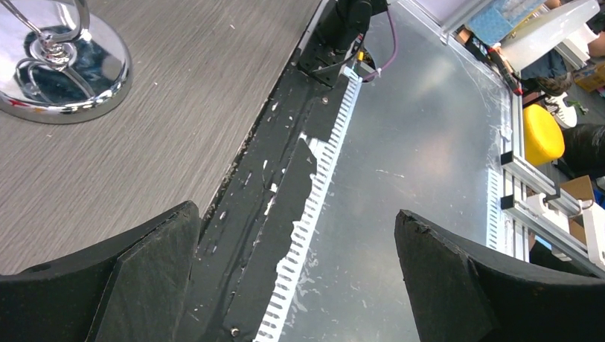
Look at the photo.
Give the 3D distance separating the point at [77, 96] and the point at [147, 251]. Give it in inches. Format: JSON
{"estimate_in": 12.6}
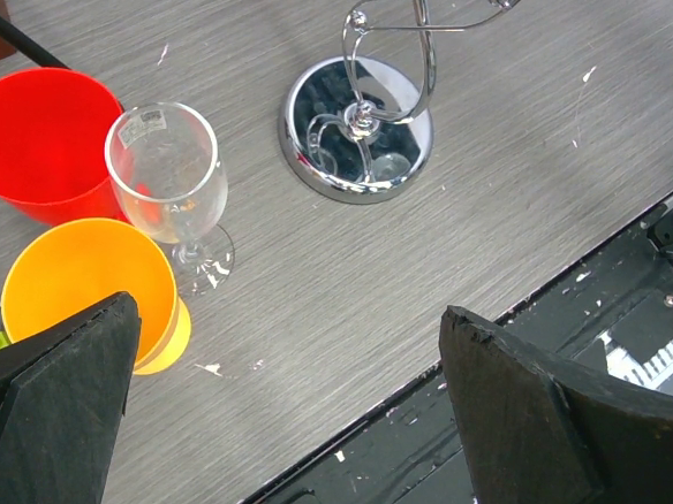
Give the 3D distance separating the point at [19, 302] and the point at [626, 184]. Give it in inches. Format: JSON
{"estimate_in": 21.7}
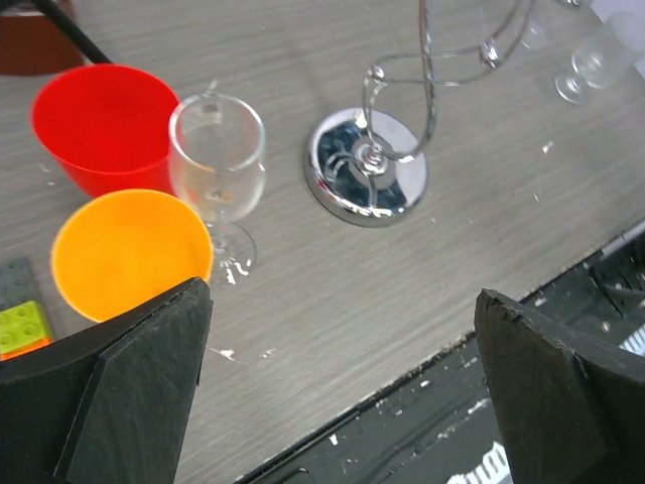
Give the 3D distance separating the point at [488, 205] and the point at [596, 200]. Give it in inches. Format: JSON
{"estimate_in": 7.0}
